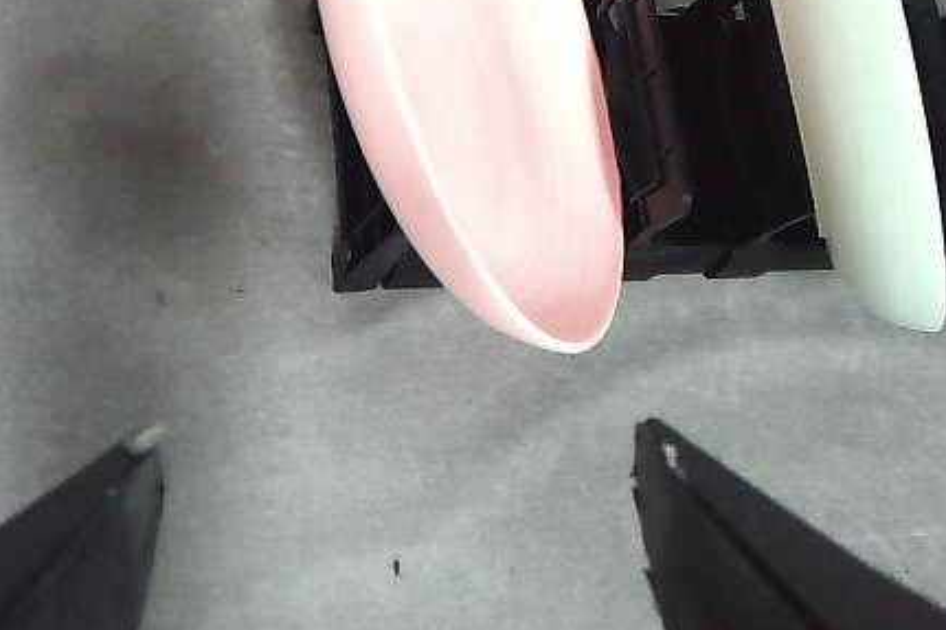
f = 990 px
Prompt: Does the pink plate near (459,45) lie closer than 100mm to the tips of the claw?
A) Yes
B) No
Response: B

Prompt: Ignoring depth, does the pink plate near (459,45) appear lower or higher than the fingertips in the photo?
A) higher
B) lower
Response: A

